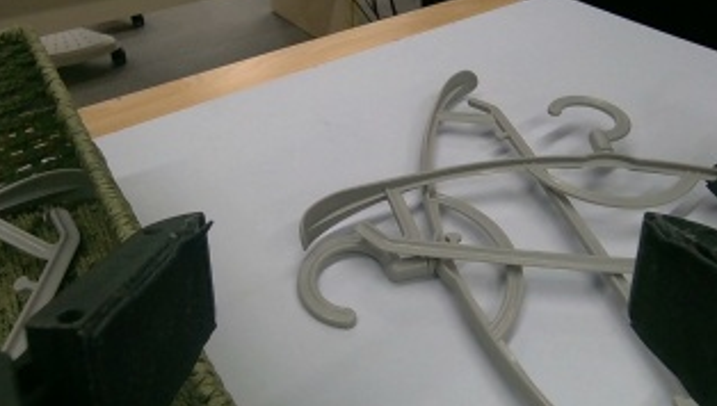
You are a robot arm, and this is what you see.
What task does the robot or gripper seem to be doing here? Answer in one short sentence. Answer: It seems to be moving plastic hangers between the white tabletop and a woven basket.
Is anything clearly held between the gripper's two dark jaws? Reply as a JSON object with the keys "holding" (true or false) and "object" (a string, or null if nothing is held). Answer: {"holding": false, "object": null}
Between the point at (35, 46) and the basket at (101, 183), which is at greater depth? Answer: point at (35, 46)
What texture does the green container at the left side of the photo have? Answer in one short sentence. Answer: It has a woven texture, with a braided-looking rim.
